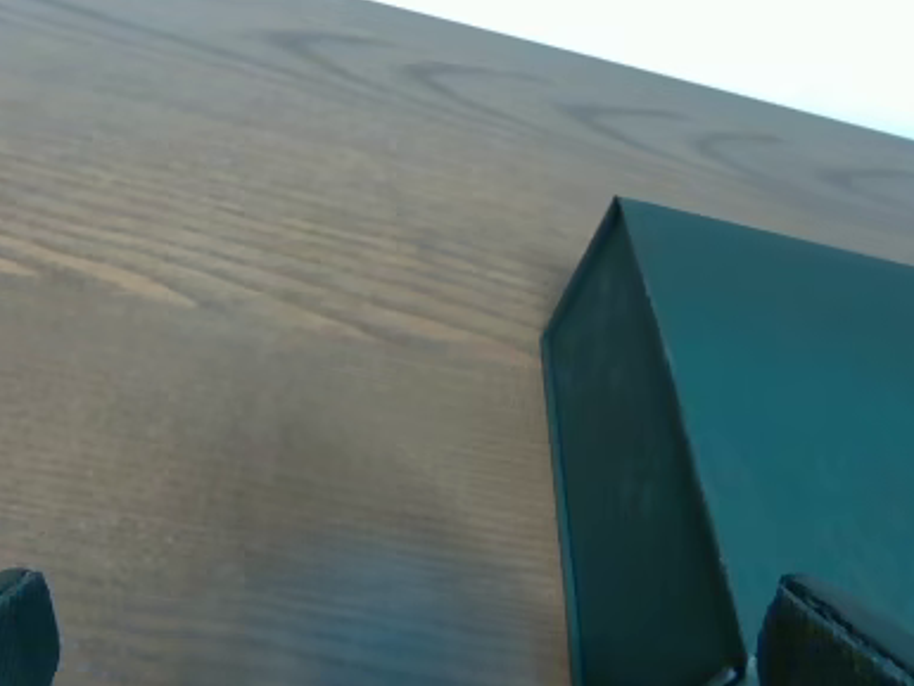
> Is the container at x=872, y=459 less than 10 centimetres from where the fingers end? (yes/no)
No
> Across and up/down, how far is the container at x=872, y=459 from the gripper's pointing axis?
13.2 centimetres to the right / 5.2 centimetres down
